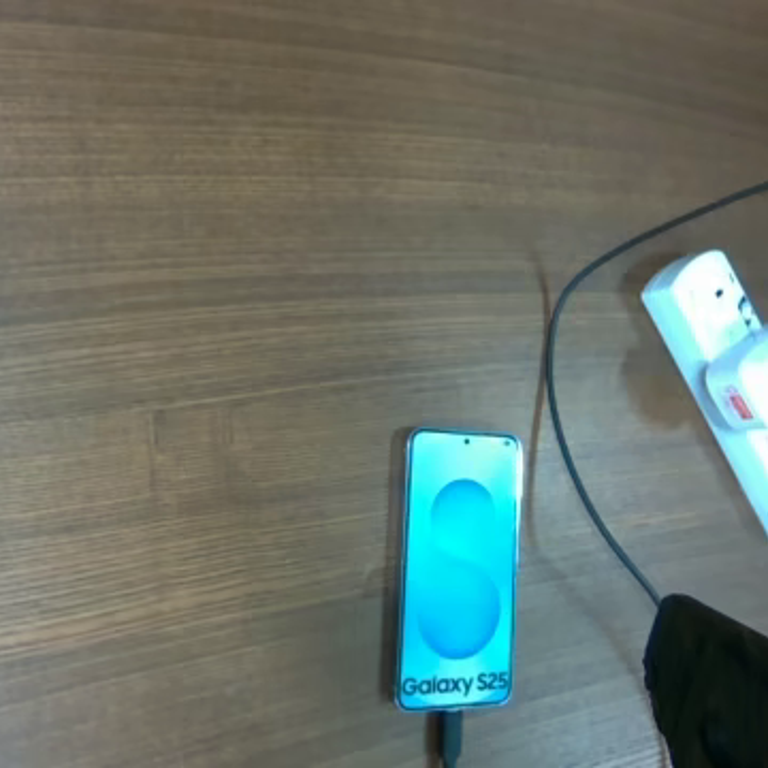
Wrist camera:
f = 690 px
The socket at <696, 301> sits 42.3 cm from the camera.
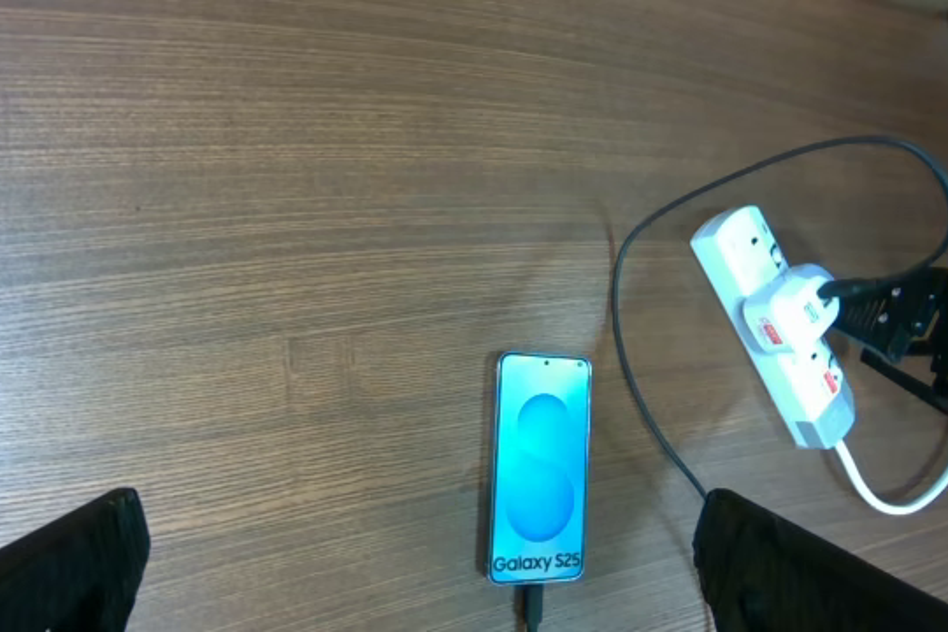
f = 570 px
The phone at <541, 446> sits 36.8 cm from the camera.
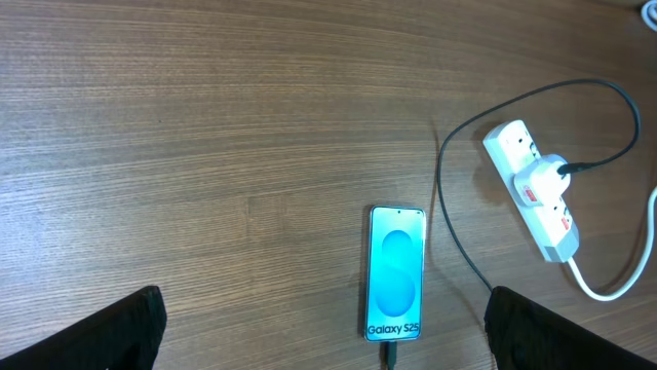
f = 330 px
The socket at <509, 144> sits 42.2 cm from the camera.
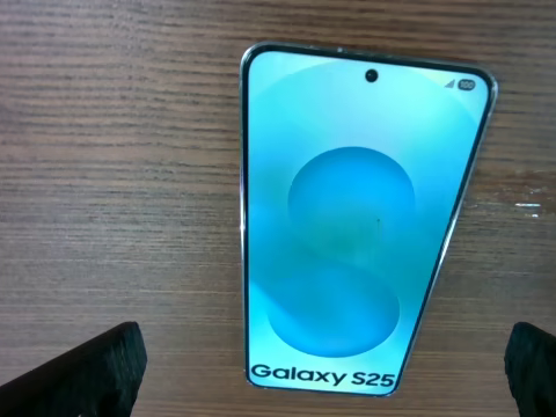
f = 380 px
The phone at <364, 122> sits 10.9 cm from the camera.
